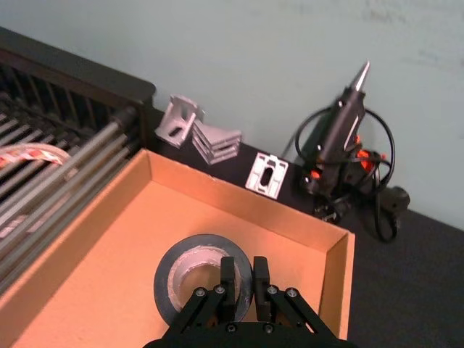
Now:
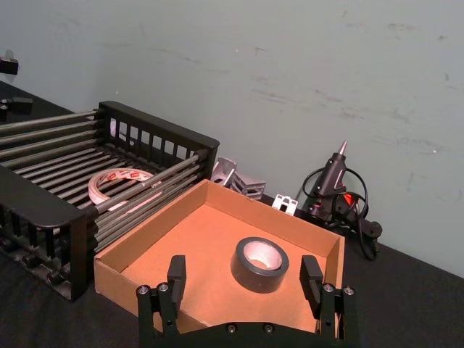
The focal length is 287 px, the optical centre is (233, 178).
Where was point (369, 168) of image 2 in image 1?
[401, 108]
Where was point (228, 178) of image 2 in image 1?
[188, 130]
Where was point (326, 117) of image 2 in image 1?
[336, 23]
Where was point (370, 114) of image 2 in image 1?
[418, 13]
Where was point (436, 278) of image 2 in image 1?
out of view
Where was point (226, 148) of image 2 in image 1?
[182, 80]
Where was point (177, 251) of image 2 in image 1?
[102, 289]
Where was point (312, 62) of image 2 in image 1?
out of view
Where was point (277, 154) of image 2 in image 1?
[256, 86]
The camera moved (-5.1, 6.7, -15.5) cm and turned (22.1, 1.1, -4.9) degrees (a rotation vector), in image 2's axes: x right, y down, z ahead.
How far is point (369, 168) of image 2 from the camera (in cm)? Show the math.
Same point in image 1: (401, 108)
Lens distortion: small
Without the rotation = (401, 108) rotated by (-22.1, -1.1, 4.9) degrees = (393, 234)
Shift in y = 234 - 168 = 66 px
Pixels from centre = 234 - 178 = 56 px
Depth = (focal length * move down - pixels from centre * move ahead) / shift = (287 * 6.7 - 56 * (-15.5)) / 66 = (1922.9 - (-868)) / 66 = 2790.9 / 66 = 42.3 cm
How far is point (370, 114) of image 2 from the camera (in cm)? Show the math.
Same point in image 1: (418, 13)
Lens distortion: small
Without the rotation = (418, 13) rotated by (-22.1, -1.1, 4.9) degrees = (397, 153)
Shift in y = 153 - 114 = 39 px
Pixels from centre = 153 - 178 = -25 px
Depth = (focal length * move down - pixels from centre * move ahead) / shift = (287 * 6.7 - (-25) * (-15.5)) / 39 = (1922.9 - 387.5) / 39 = 1535.4 / 39 = 39.4 cm
